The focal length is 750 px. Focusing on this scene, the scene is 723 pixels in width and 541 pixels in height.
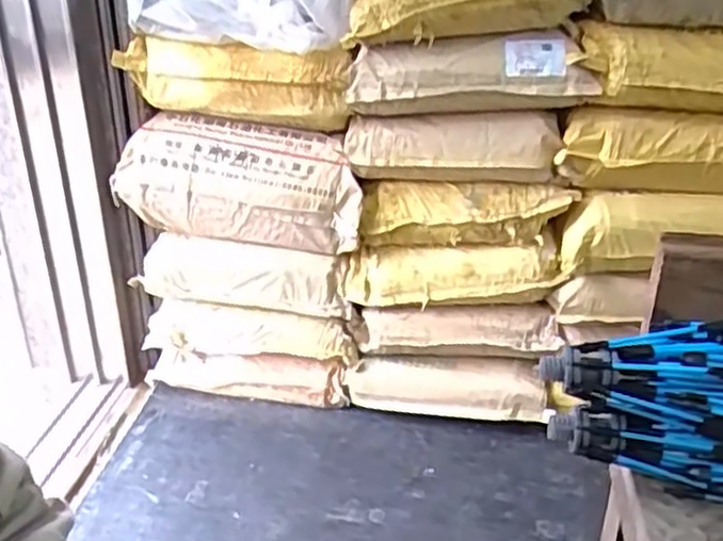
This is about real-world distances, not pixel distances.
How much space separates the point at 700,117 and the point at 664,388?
1.108 meters

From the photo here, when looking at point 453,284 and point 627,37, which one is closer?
point 627,37

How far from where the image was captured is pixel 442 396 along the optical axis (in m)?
1.515

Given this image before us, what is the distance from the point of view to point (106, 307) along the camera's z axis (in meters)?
1.562

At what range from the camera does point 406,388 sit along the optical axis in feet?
5.012

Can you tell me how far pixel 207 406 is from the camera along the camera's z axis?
1606 millimetres

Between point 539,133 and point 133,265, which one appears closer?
point 539,133

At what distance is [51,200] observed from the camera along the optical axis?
151.9 centimetres

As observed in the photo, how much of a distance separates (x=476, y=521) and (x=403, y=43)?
846 mm

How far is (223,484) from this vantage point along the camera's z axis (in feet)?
4.590

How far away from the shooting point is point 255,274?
146.0 centimetres

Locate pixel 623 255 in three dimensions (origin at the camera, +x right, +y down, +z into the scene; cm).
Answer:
(47.2, -2.8, 133.9)

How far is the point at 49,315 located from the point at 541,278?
3.226ft

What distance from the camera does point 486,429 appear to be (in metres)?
1.506

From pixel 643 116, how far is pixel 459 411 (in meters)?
0.666

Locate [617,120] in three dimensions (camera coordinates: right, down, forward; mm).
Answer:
(448, -262, 1294)

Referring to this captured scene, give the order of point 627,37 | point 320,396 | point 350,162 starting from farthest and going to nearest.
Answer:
point 320,396 > point 350,162 > point 627,37

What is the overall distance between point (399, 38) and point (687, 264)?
3.145 ft

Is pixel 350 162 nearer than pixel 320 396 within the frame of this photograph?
Yes

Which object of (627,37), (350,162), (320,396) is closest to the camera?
(627,37)

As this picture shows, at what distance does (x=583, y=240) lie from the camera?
1.354 metres

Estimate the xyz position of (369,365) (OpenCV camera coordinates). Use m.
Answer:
(0.017, 0.193, 1.534)

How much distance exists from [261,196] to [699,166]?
2.597 feet
